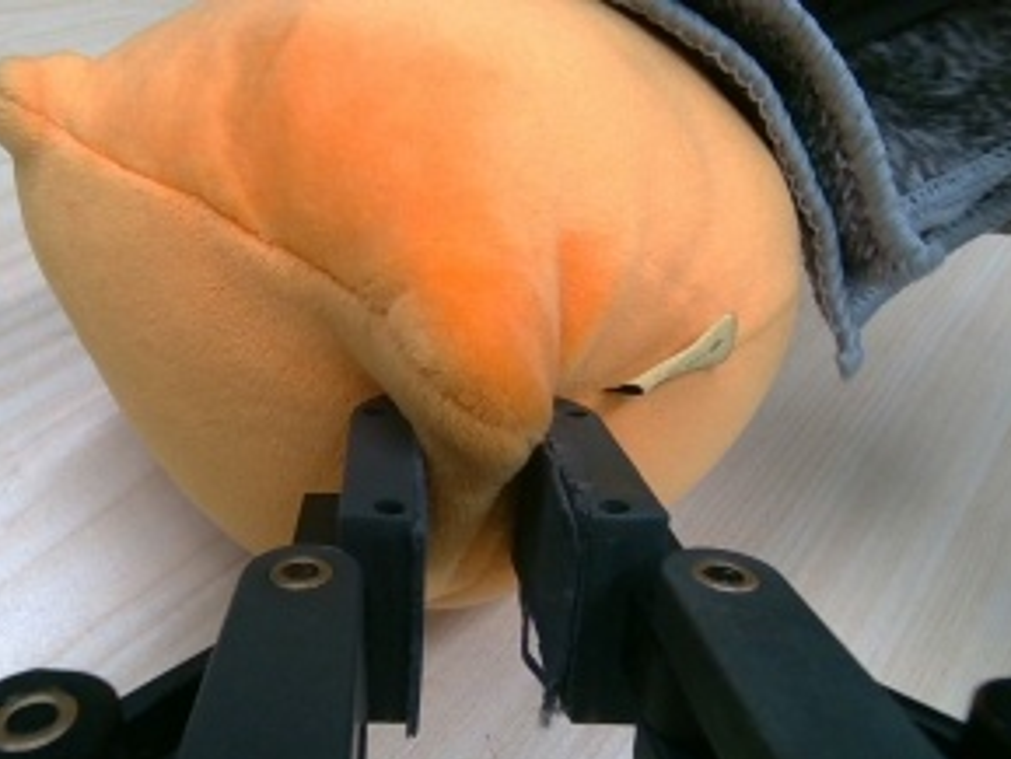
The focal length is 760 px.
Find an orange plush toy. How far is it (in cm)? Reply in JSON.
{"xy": [432, 201], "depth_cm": 8.8}
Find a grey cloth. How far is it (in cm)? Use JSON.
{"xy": [949, 131], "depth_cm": 14.1}
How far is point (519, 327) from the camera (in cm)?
8.6
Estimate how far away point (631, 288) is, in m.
0.095
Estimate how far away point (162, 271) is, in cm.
9.8
